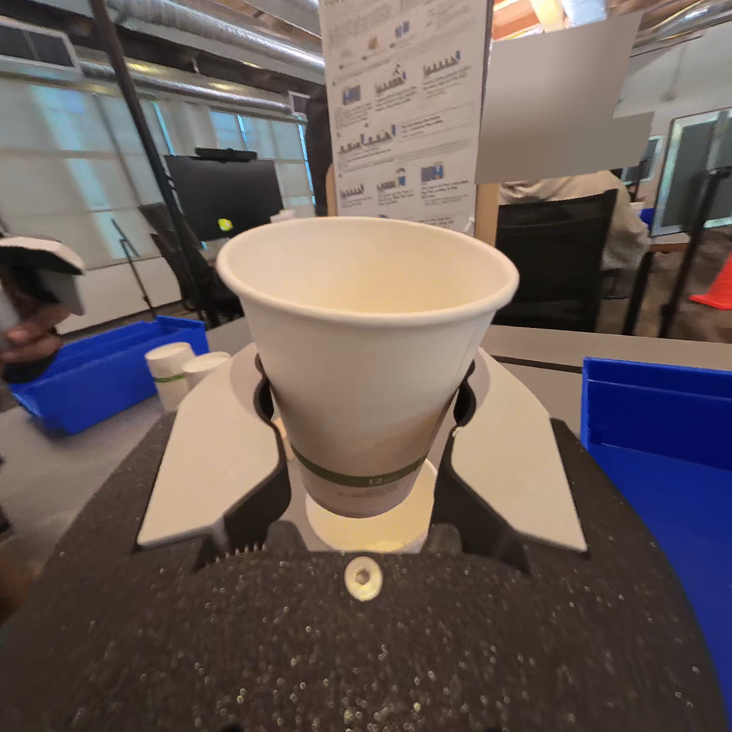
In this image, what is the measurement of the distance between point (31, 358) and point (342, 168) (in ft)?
1.863

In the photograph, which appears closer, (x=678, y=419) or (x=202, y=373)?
(x=678, y=419)

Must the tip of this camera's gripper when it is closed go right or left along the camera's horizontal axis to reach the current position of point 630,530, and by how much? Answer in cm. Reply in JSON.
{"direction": "right", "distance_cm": 5.2}

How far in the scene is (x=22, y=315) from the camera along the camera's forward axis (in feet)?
0.868

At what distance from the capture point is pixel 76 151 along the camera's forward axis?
3.922 metres

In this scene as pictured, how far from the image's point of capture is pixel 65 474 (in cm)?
42.3

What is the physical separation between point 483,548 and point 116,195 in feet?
19.731

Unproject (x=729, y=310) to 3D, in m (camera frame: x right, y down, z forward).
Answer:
(2.707, -0.413, 2.289)

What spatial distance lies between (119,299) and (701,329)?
20.815 feet

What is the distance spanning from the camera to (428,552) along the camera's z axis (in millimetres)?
55

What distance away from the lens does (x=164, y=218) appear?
1887mm

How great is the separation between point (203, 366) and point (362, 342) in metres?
0.413

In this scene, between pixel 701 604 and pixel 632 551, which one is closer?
pixel 632 551

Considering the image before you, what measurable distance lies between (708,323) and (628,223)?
1833 millimetres

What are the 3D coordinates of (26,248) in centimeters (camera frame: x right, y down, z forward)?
(-24.6, -8.5, 22.2)

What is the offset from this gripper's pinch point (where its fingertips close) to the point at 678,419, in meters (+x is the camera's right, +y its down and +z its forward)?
(0.311, 0.063, 0.162)

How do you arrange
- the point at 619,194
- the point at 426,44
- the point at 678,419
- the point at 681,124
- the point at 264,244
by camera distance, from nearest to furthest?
the point at 264,244
the point at 678,419
the point at 426,44
the point at 681,124
the point at 619,194

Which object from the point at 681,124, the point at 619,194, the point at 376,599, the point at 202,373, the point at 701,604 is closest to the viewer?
the point at 376,599

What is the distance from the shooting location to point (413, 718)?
0.037 meters

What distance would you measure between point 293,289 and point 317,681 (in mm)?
108

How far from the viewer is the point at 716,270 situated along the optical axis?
314.1 centimetres

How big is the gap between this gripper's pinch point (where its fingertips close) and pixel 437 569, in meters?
0.103

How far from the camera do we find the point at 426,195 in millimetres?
540

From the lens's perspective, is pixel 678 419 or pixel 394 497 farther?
pixel 678 419

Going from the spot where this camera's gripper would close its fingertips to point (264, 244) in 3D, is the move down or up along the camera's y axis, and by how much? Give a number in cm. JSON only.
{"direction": "up", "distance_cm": 3.2}

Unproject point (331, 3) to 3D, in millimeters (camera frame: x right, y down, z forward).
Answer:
(-59, -627, 531)

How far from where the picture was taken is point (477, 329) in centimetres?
7.7
